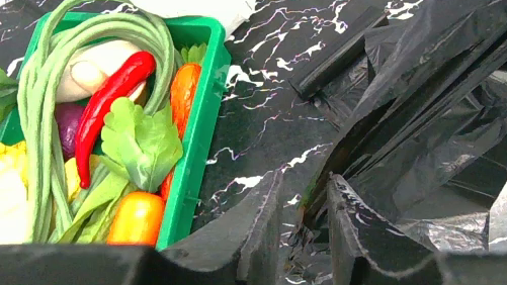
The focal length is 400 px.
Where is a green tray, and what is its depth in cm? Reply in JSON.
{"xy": [189, 31], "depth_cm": 42.5}
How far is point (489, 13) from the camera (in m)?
0.105
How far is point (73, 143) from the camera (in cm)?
42.9
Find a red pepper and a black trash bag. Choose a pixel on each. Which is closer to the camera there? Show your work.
Red pepper: at (140, 65), depth ≈ 42.8 cm
Black trash bag: at (475, 69), depth ≈ 13.1 cm
Comparison: 13.1 < 42.8
Closer to the camera: black trash bag
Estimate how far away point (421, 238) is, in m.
0.366
